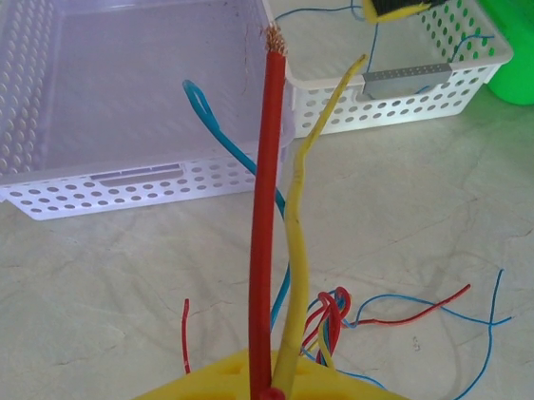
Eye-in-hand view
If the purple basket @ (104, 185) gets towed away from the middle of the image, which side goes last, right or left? Right
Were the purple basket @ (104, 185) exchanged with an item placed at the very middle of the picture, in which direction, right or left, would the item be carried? Left
